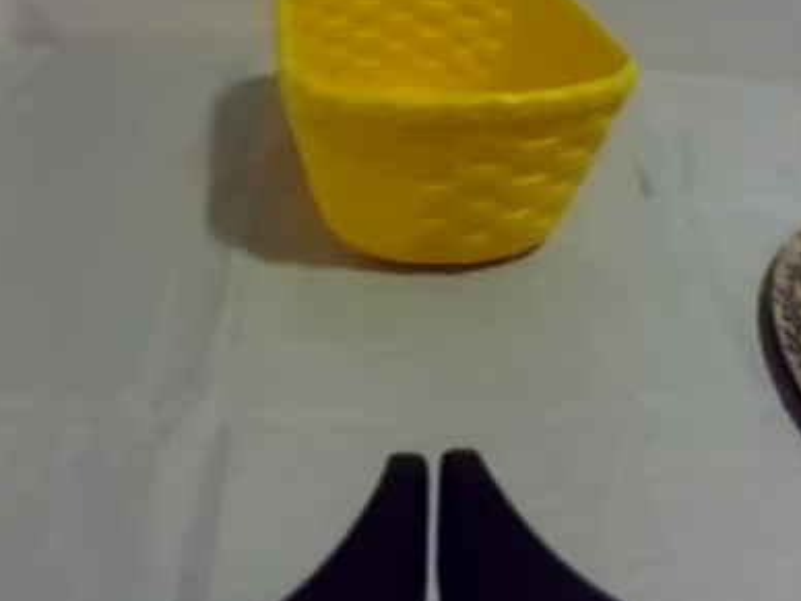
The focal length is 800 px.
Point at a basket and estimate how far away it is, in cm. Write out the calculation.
Pixel: (434, 135)
Opposite edges: (285, 107), (618, 107)
Apparent size = 618 - 285 = 333 px
True size ≈ 17.2 cm
Distance = focal length · true size / apparent size = 800 · 17.2 / 333 = 41.3 cm
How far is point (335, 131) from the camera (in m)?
0.39
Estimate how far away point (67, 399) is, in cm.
36.4
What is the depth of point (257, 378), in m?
0.38
